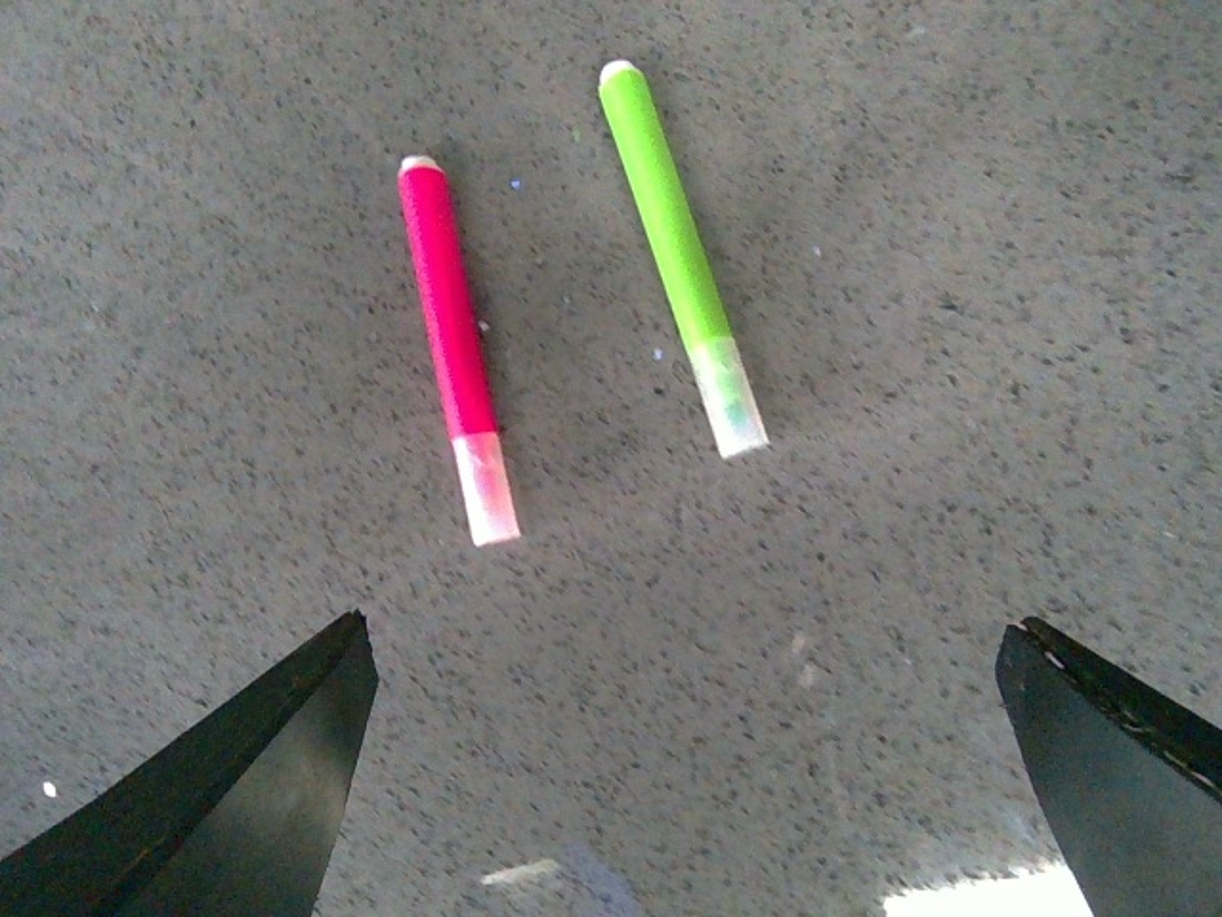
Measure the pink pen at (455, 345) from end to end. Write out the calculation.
Real size ≈ 12.9 cm
Opposite edges: (417, 157), (495, 541)
Size in the image = √((495 - 417)² + (541 - 157)²) = 392 px
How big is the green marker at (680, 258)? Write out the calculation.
Real size ≈ 12.9 cm
Opposite edges: (614, 61), (745, 449)
Size in the image = √((745 - 614)² + (449 - 61)²) = 410 px
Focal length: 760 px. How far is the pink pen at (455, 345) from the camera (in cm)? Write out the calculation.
Depth = focal length × real size / size in the image = 760 × 12.9 / 392 = 25.0 cm
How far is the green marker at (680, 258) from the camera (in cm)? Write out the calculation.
Depth = focal length × real size / size in the image = 760 × 12.9 / 410 = 23.9 cm
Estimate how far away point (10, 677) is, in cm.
28.5
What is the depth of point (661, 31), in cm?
24.8
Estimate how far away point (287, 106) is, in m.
0.275
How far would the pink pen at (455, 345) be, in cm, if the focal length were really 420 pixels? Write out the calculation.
Depth = focal length × real size / size in the image = 420 × 12.9 / 392 = 13.8 cm
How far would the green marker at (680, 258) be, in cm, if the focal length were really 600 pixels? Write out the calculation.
Depth = focal length × real size / size in the image = 600 × 12.9 / 410 = 18.9 cm
